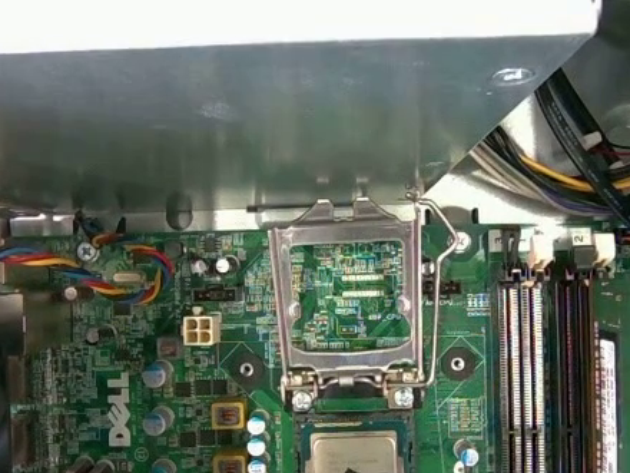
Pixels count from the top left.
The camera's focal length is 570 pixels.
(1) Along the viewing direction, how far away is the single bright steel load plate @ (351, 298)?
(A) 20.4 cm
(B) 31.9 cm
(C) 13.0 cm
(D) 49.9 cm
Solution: (A)
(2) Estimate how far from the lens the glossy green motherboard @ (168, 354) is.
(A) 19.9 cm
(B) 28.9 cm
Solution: (A)
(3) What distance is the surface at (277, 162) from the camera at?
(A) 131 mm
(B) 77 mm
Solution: (A)
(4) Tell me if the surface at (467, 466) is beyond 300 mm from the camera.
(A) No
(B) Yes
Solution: (A)
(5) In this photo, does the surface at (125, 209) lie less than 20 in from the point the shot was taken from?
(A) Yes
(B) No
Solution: (A)
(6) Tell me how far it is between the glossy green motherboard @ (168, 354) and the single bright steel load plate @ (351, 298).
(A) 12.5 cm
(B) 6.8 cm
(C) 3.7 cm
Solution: (B)
